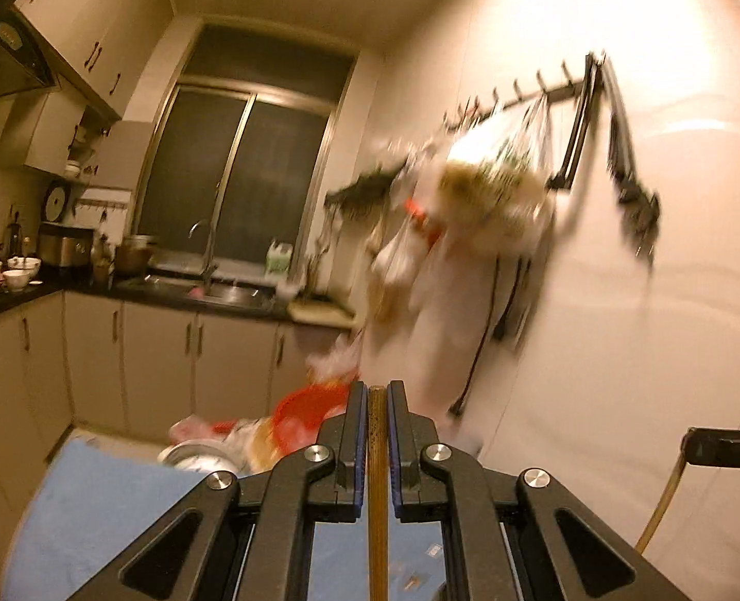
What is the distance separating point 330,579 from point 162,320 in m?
1.224

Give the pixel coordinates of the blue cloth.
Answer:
(97,501)

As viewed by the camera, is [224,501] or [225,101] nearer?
[224,501]

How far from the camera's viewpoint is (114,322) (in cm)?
104.5

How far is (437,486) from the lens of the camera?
68 millimetres

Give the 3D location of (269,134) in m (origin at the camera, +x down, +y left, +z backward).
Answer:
(-1.040, 0.632, -1.721)

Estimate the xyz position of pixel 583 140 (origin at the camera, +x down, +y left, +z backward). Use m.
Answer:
(-0.298, -0.389, -0.430)

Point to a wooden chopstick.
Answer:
(378, 506)

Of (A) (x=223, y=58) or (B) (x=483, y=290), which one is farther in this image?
(A) (x=223, y=58)

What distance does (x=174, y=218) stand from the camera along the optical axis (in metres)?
1.605

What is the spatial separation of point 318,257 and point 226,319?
745mm

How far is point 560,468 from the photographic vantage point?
41.7cm

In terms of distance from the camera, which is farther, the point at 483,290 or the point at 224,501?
the point at 483,290

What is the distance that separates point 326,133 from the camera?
183.3cm

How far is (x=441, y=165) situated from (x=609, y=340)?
41.2 cm

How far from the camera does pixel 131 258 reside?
1306 mm

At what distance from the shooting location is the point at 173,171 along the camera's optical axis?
154.3 cm

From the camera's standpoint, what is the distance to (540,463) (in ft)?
1.501

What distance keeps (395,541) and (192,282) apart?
1631mm
